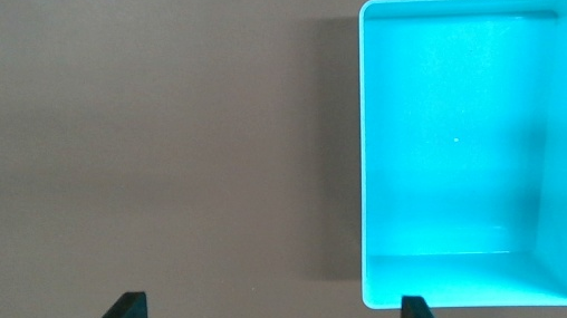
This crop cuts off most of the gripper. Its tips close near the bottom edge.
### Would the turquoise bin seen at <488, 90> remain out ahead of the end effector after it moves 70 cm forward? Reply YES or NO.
NO

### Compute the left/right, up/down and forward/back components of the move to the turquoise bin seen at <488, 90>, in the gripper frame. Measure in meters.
It's 0.226 m to the right, 0.086 m up and 0.348 m forward.

